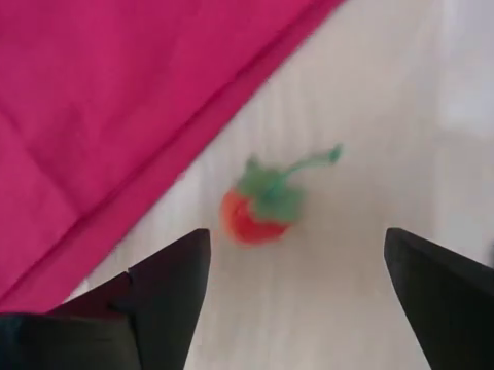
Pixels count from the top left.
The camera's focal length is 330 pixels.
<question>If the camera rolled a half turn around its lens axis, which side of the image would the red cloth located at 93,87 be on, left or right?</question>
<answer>right</answer>
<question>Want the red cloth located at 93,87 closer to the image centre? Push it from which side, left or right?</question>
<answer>left</answer>
